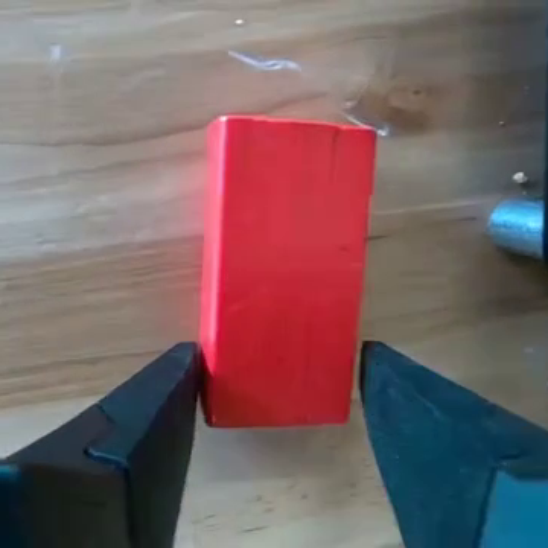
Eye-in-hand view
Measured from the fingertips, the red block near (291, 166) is 4.2cm away.
